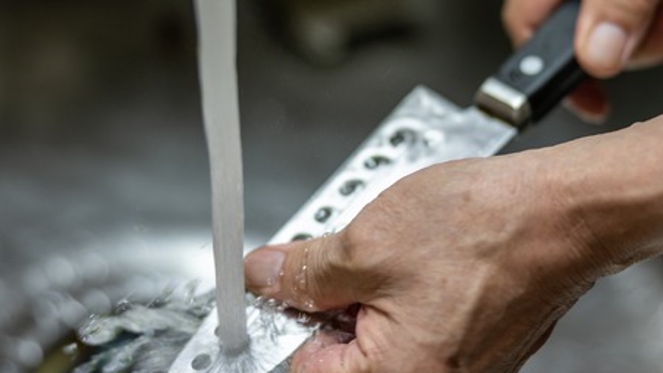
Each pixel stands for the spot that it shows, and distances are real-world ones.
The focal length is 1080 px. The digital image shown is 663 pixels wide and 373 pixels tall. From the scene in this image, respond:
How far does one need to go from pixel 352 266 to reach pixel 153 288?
0.85 ft

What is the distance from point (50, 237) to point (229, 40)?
1.09 feet

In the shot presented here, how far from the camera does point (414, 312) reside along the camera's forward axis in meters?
0.44

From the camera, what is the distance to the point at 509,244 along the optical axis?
0.43 m

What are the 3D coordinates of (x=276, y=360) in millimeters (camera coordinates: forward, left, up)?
(505, 25, -80)

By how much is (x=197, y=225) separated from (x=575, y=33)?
27 cm

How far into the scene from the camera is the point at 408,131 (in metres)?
0.61

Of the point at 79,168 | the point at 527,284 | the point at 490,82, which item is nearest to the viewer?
the point at 527,284

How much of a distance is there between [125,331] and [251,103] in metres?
0.19

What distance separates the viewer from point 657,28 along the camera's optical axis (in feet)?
2.19

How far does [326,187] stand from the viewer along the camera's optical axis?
1.91 feet

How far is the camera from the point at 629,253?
1.47ft

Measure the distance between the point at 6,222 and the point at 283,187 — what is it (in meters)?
0.18

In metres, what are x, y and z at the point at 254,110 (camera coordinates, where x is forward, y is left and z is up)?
(0.73, 0.05, 0.05)

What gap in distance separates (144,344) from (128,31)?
0.83ft

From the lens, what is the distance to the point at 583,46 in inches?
24.0

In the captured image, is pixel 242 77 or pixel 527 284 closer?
pixel 527 284

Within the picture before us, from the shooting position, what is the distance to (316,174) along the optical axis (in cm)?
72

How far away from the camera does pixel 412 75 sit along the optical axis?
75 cm

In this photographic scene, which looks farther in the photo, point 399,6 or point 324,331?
point 399,6

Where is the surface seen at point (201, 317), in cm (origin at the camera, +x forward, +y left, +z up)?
(59, 7, -7)

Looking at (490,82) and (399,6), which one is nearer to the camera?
(490,82)

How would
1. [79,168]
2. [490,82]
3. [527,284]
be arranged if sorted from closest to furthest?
[527,284] → [490,82] → [79,168]
